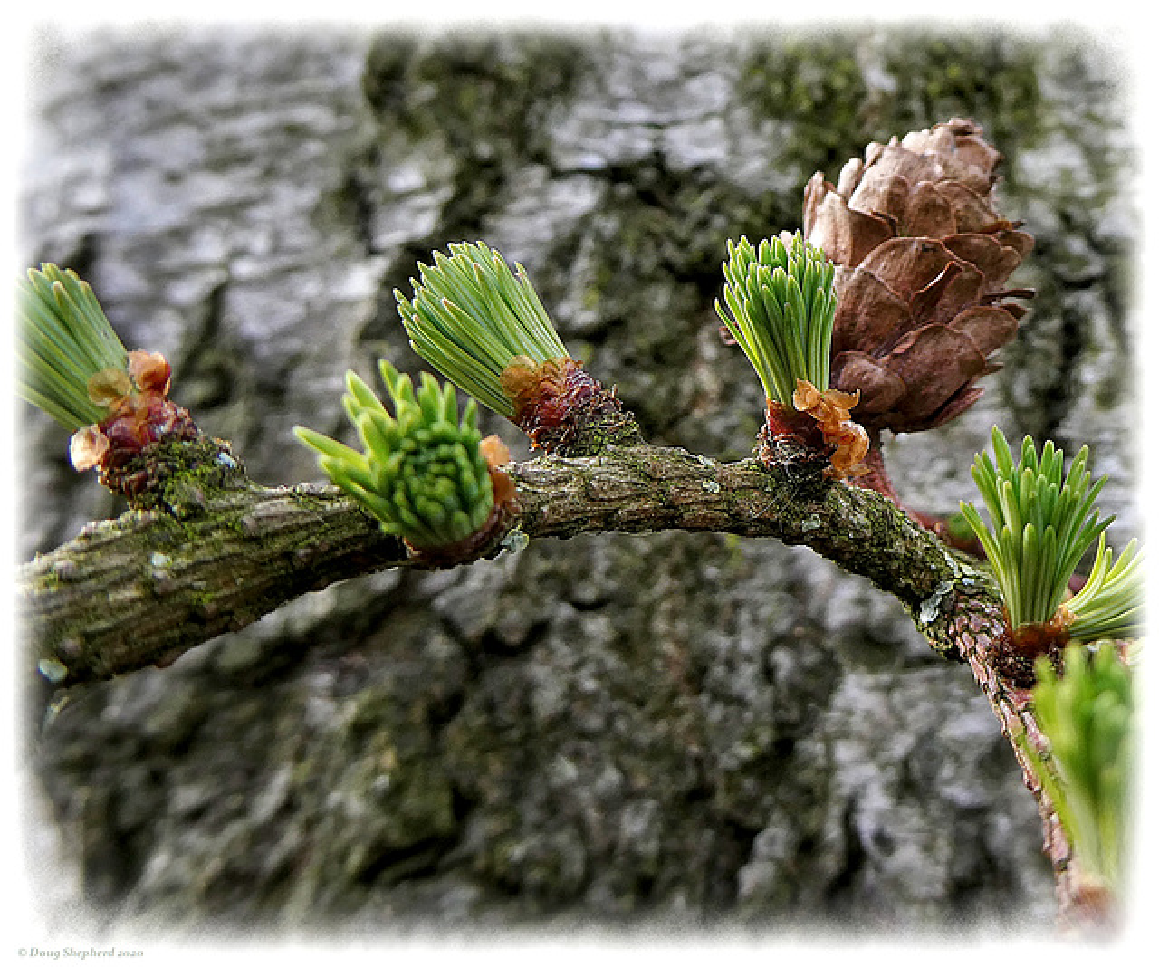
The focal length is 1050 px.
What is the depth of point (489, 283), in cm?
12.0
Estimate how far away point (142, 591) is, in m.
0.096
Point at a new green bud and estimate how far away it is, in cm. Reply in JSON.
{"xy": [411, 460], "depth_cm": 8.9}
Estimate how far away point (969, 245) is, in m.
0.128
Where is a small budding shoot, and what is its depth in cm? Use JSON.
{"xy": [1089, 756], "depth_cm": 7.9}
